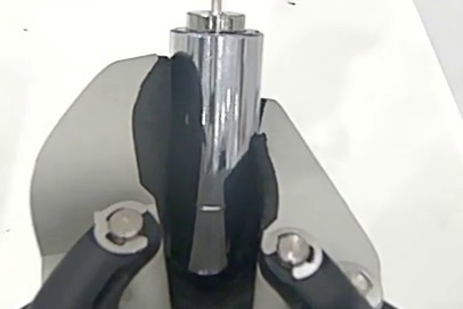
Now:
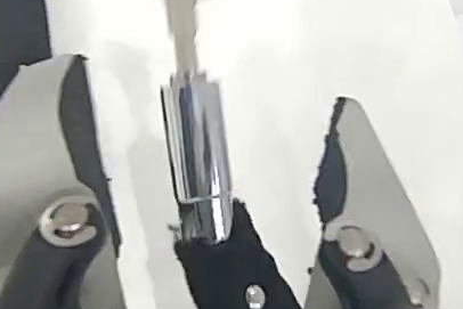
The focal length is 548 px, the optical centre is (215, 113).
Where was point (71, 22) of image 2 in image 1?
hidden
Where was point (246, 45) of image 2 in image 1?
hidden
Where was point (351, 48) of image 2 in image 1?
[409, 212]
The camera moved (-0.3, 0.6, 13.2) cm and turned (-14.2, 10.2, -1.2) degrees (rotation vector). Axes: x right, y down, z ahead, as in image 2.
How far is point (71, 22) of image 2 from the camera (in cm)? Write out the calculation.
Same point in image 1: hidden, so can't triangulate
Estimated depth ~ 24.0 cm
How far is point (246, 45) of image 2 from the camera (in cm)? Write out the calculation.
Same point in image 1: hidden, so can't triangulate
Estimated depth ~ 25.6 cm
